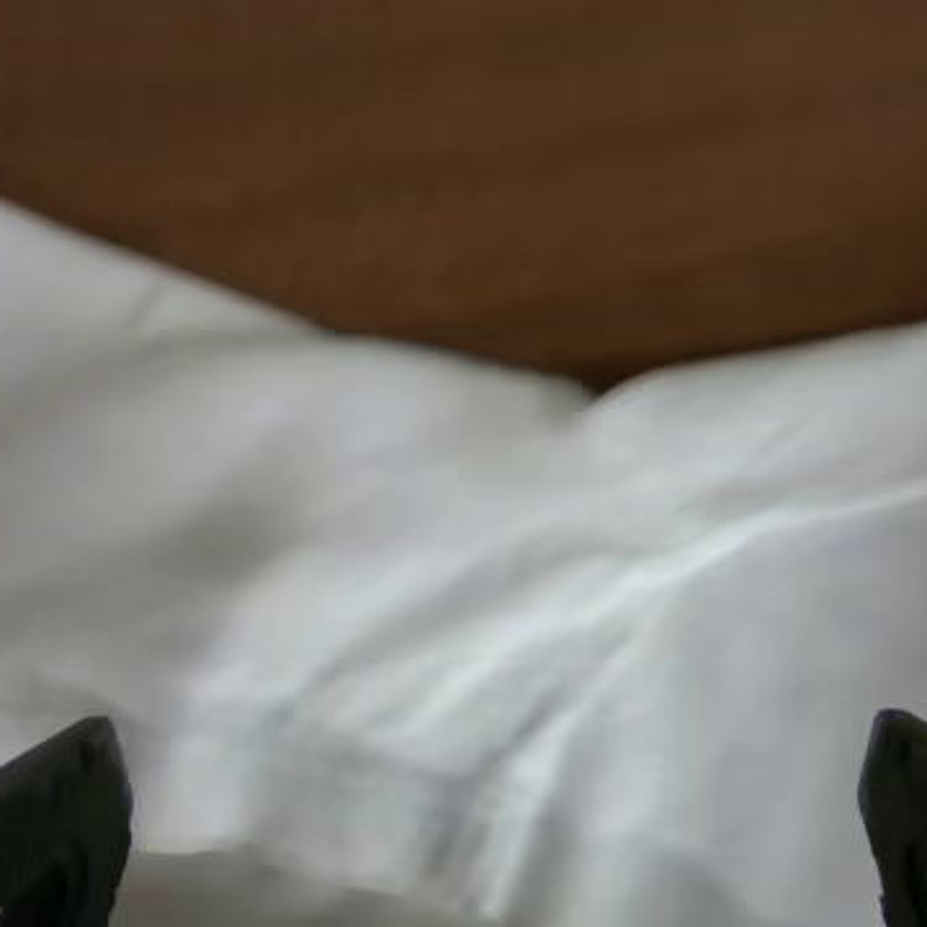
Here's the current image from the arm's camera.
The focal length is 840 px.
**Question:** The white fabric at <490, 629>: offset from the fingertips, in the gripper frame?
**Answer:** Left: 0.2 cm, down: 5.2 cm, forward: 9.3 cm.

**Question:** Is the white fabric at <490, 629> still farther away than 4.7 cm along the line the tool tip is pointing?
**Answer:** Yes.

